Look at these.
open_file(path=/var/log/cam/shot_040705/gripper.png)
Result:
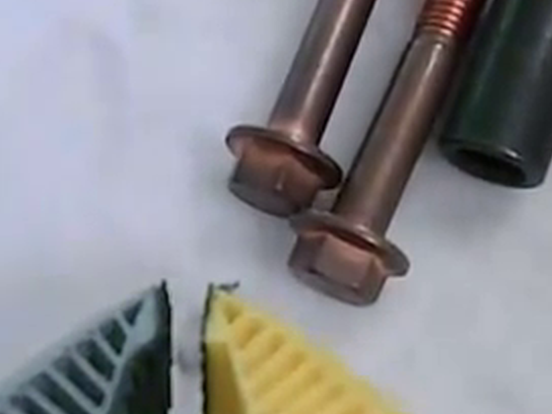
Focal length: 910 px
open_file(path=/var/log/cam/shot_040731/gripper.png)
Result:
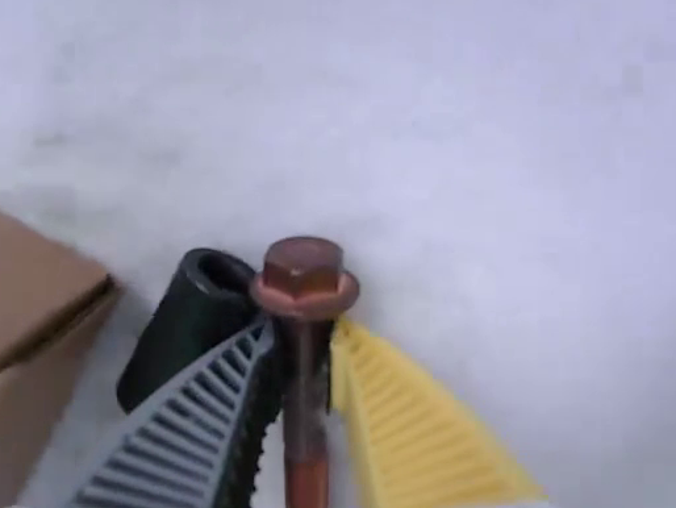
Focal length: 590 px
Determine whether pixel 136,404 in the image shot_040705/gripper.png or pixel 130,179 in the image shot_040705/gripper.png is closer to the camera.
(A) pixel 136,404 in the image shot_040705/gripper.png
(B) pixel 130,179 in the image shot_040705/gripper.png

(A) pixel 136,404 in the image shot_040705/gripper.png

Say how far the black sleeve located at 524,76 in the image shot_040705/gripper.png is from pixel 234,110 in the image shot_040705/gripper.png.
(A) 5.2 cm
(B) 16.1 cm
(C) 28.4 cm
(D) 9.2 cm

(A) 5.2 cm

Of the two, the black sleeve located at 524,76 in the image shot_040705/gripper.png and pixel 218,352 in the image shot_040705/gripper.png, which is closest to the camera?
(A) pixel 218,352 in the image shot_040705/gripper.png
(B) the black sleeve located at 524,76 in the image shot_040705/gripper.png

(A) pixel 218,352 in the image shot_040705/gripper.png

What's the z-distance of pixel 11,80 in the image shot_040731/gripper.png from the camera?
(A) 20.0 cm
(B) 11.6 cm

(B) 11.6 cm

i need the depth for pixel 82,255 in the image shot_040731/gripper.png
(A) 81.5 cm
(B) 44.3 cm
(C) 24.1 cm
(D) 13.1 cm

(D) 13.1 cm

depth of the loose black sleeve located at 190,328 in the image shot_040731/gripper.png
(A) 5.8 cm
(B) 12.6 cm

(B) 12.6 cm

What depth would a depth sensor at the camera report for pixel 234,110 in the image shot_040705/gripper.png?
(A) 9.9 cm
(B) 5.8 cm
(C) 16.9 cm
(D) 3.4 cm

(C) 16.9 cm

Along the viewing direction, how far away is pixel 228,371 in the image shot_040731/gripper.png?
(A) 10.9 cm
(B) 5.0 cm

(A) 10.9 cm

